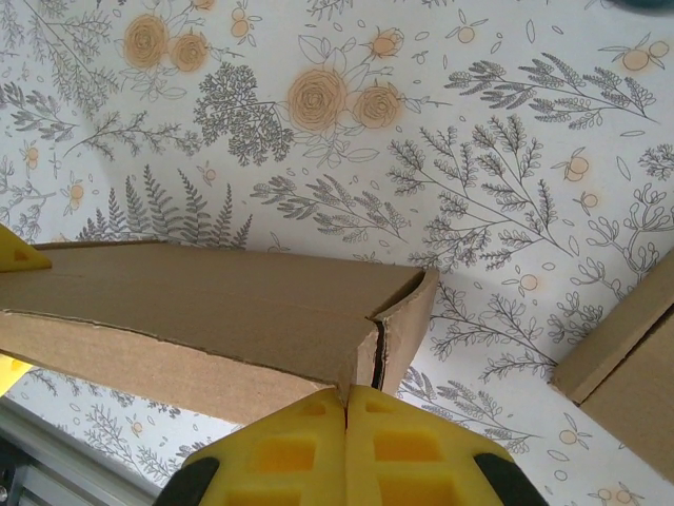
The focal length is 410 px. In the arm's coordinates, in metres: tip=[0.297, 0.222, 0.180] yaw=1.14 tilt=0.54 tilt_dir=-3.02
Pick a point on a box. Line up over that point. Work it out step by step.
Box: at (618, 373)
Where the gripper would land: (421, 316)
Error right in the picture ≈ 0.092 m
Error up in the picture ≈ -0.020 m
Picture right, in the arm's axes = (cos(yaw), sin(yaw)) = (cos(1.14), sin(1.14)) = (0.418, 0.909)
Picture up, in the arm's axes = (-sin(yaw), cos(yaw)) = (-0.909, 0.418)
Move = error right × picture right + error up × picture up = 0.092 × (0.418, 0.909) + (-0.020) × (-0.909, 0.418) = (0.057, 0.075) m
Goal = tip + move = (0.297, 0.222) + (0.057, 0.075) = (0.354, 0.297) m
Length of the move = √(0.057² + 0.075²) = 0.094 m
Lined up before moving (within 0.02 m)? 0.094 ≥ 0.02, so no
